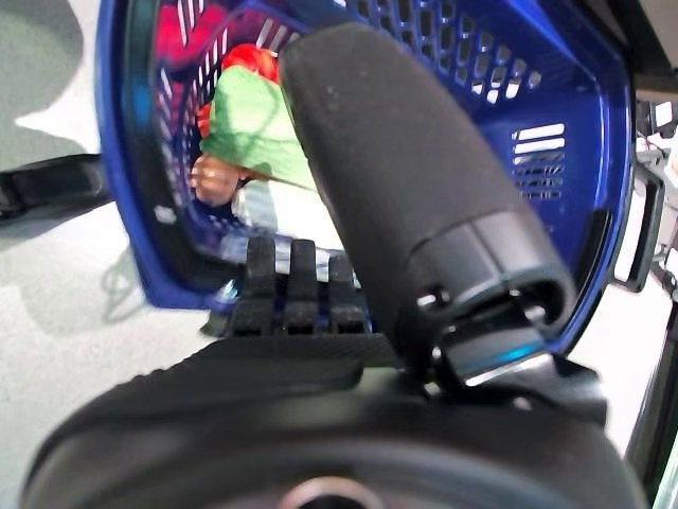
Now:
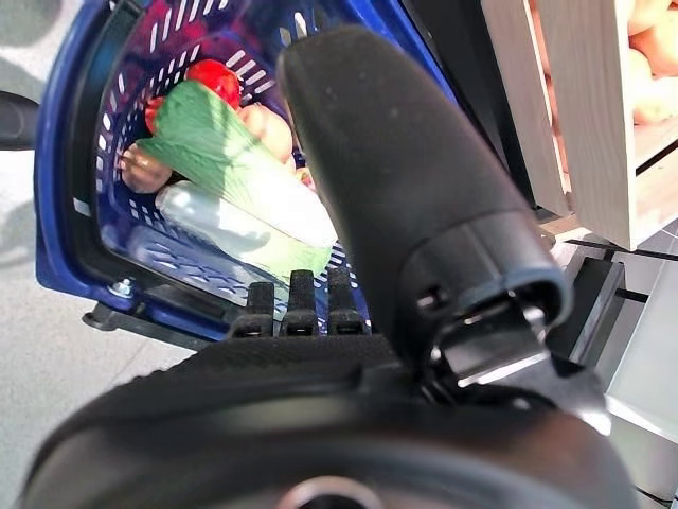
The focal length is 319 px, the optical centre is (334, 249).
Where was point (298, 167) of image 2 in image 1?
hidden
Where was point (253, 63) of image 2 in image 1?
[283, 29]
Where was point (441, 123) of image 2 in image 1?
on the gripper
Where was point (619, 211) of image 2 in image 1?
out of view
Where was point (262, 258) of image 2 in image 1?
hidden
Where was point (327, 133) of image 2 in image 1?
on the gripper
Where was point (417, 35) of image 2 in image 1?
out of view
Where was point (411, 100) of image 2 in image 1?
on the gripper
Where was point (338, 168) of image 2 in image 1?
on the gripper
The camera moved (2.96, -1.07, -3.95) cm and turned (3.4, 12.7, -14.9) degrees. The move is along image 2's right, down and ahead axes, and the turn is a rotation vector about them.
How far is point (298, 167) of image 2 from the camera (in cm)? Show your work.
Match in image 1: hidden, so can't triangulate
Estimated depth ~ 53.1 cm
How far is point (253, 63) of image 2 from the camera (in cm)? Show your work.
Match in image 1: (283, 29)
Lens distortion: small
Corrected for the turn = (283, 29) rotated by (-3.4, -12.7, 14.9) degrees = (269, 33)
Parallax in y = 33 - 63 = -30 px
Pixels from centre = 33 - 249 = -216 px
Depth = (focal length * move down - pixels from centre * move ahead) / parallax = (319 * (-1.07) - (-216) * (-3.95)) / (-30) = (-341.33 - 853.2) / (-30) = -1194.53 / (-30) = 39.8 cm
